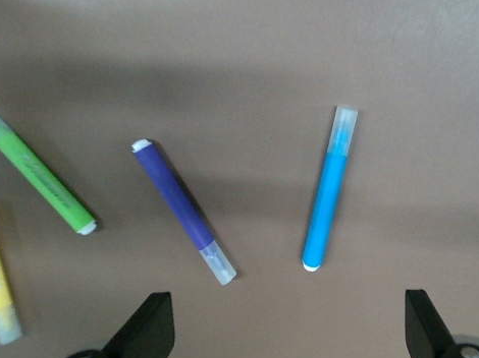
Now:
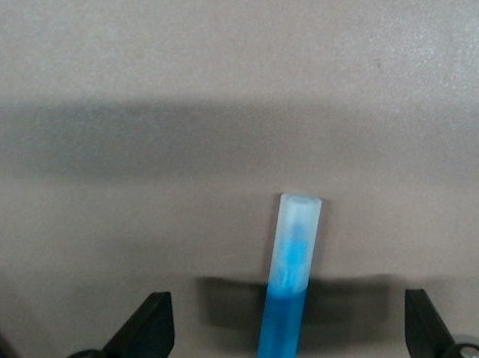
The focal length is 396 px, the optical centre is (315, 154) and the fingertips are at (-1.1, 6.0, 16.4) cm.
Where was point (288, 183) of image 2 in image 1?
[341, 100]
